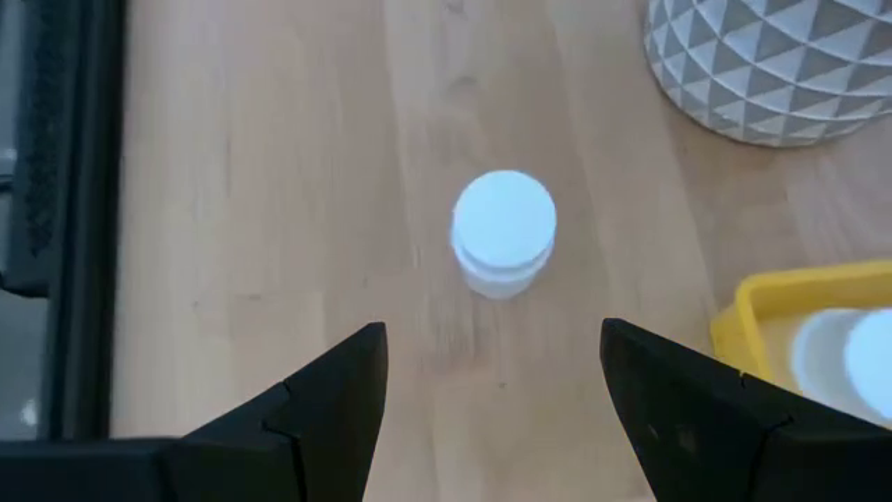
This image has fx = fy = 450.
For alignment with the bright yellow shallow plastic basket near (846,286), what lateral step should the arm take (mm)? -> right: 134mm
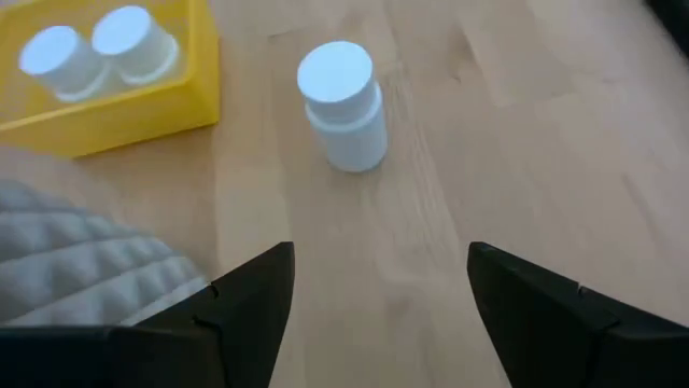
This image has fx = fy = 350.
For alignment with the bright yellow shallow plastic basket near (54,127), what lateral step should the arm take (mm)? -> left: 192mm
